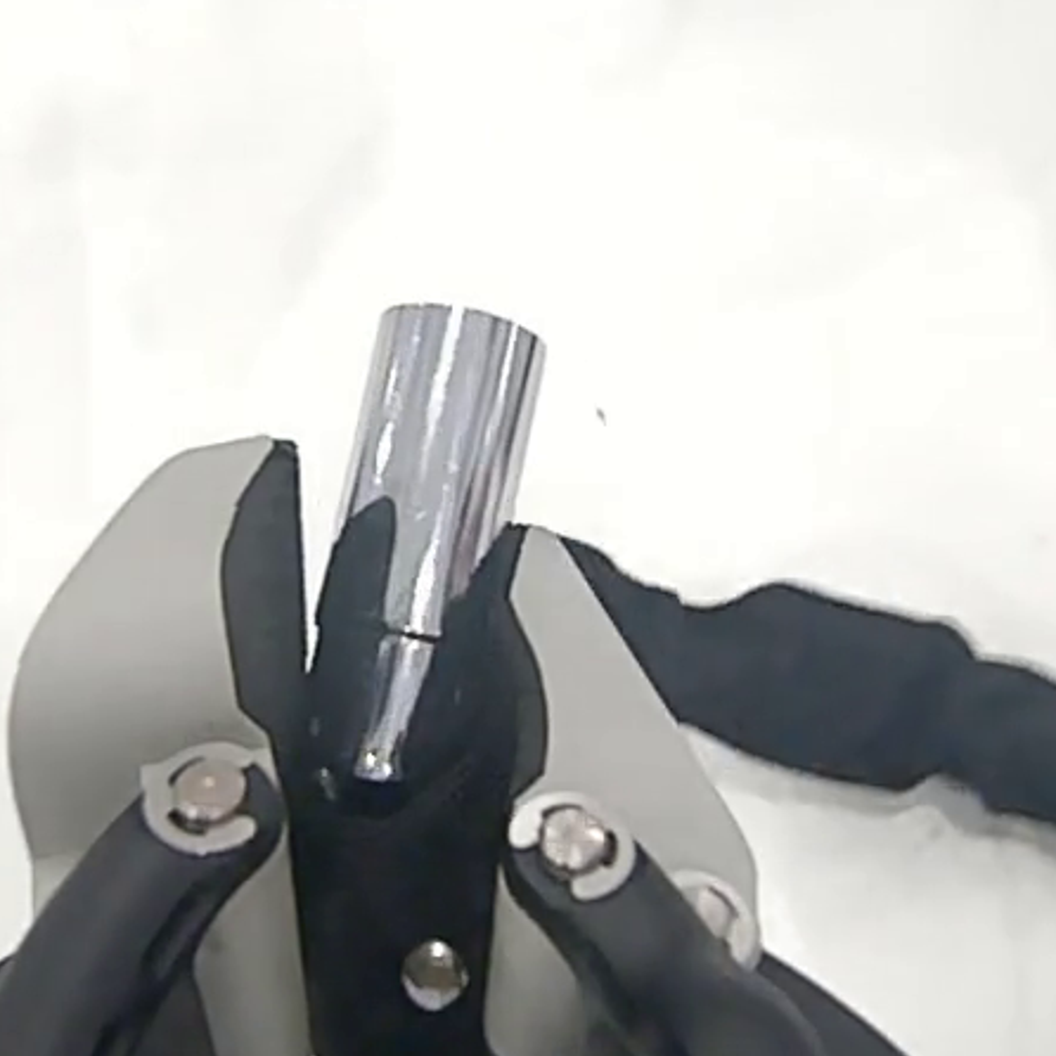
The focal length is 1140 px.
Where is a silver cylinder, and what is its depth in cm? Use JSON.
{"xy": [443, 422], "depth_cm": 12.1}
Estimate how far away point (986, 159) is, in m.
0.286
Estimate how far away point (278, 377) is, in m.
0.307
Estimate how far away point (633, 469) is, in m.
0.267
